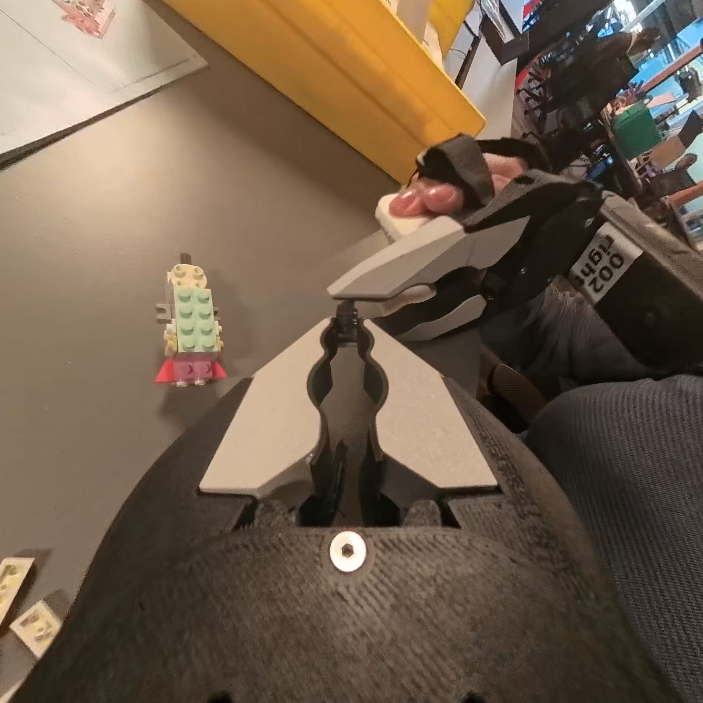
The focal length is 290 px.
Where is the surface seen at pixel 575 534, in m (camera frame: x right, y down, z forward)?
(0.043, 0.035, 0.057)

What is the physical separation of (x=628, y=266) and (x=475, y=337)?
203 mm

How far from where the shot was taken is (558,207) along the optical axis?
0.475 feet

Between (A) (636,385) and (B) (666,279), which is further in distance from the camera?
(A) (636,385)

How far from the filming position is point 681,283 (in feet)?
0.434

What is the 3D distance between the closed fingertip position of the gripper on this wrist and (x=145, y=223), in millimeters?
130

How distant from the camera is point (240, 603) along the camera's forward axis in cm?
4.4

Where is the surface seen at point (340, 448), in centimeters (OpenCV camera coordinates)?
(-0.7, 6.4, 19.5)

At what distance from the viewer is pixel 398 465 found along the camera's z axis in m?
0.068

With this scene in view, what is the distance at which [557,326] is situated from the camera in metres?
0.372

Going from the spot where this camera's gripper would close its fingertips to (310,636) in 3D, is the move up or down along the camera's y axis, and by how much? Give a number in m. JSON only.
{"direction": "down", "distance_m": 0.055}

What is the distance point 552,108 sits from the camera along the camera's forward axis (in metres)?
3.744

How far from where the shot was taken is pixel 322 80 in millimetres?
252

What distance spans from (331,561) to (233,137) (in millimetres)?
274

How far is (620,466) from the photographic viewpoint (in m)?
0.221

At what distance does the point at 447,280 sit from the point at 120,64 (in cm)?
24.5

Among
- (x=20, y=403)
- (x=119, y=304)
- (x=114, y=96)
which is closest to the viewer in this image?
(x=20, y=403)

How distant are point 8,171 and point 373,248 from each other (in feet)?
0.758

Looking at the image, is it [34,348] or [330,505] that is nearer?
[34,348]

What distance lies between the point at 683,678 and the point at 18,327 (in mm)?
355

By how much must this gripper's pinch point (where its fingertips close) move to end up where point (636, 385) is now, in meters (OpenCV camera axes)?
(0.267, 0.047, 0.124)

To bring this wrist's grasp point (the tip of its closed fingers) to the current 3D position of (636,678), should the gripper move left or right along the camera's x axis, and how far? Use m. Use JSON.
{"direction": "right", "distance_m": 0.039}

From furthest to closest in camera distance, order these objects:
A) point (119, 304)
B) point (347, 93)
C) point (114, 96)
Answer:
point (347, 93) → point (114, 96) → point (119, 304)

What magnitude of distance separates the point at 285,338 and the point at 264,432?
0.126 m

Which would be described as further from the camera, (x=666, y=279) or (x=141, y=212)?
(x=141, y=212)

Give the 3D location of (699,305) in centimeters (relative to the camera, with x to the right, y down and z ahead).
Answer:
(14.9, -2.0, 12.6)

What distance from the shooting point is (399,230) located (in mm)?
145
